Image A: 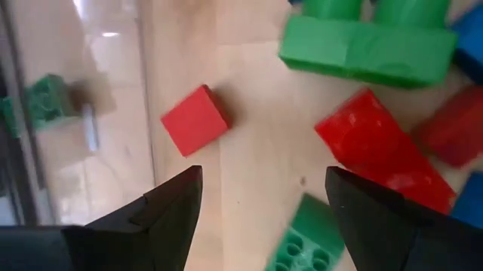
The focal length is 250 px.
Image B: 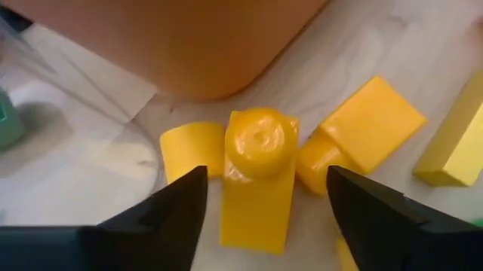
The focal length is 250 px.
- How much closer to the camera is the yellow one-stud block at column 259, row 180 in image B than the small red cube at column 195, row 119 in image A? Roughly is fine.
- 4 centimeters
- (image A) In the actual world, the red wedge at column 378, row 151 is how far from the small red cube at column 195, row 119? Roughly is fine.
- 10 centimeters
